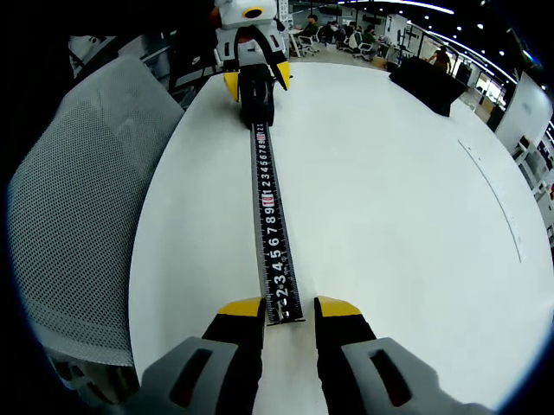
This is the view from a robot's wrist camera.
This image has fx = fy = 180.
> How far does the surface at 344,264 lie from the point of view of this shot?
142 mm
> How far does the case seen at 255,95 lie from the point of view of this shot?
200 mm
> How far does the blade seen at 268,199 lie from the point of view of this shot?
169 mm
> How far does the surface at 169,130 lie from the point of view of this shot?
271 mm
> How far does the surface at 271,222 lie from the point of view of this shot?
156 mm
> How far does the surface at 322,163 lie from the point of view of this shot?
200 mm
